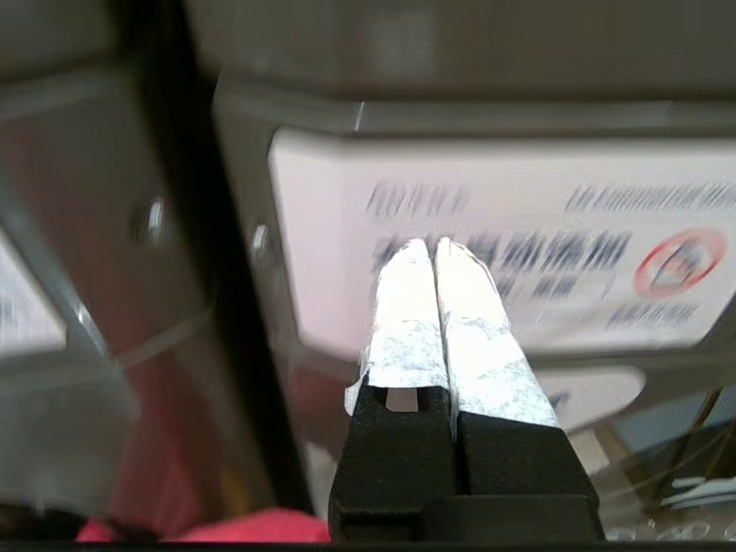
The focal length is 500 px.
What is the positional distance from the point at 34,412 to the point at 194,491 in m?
0.13

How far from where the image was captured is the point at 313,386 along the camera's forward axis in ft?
0.85

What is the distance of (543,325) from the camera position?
0.22m

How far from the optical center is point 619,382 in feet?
0.82

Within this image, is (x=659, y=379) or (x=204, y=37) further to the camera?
(x=659, y=379)

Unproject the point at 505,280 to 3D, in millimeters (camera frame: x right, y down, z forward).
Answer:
(56, 2, 197)

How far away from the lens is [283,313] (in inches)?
9.01

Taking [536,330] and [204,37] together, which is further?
[536,330]

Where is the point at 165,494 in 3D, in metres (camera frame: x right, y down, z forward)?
(-0.135, 0.146, 0.334)

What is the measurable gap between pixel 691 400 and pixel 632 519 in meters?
0.22

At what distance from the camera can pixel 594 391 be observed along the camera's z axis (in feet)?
0.83

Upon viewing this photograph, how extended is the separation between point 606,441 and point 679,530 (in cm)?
25.2

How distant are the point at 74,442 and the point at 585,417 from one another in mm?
283

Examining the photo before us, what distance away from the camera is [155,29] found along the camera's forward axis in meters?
0.19

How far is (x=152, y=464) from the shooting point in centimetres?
30.8

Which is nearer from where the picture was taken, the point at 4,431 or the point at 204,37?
the point at 204,37

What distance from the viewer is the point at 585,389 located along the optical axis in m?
0.25

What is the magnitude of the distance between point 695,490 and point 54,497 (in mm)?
491

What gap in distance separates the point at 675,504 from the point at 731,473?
0.06m

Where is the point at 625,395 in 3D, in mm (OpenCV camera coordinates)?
(139, 64, 259)

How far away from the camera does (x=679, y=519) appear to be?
445 mm
